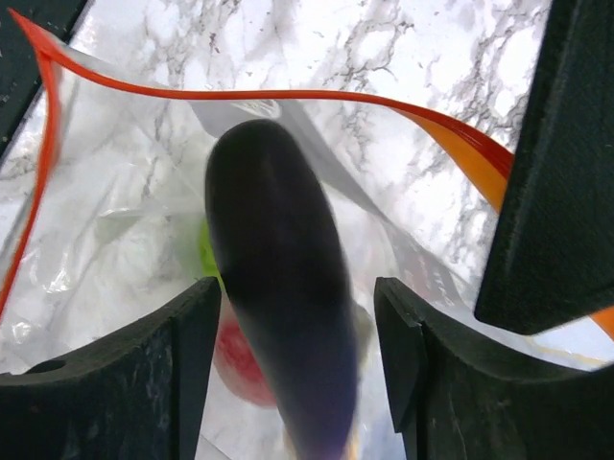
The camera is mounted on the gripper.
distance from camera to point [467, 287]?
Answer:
402 mm
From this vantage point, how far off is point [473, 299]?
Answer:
405 mm
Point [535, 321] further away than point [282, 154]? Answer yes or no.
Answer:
no
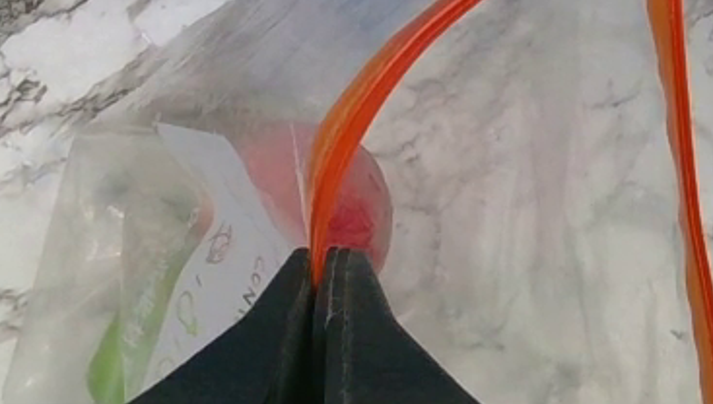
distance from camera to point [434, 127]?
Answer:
381 mm
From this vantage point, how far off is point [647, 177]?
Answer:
389 mm
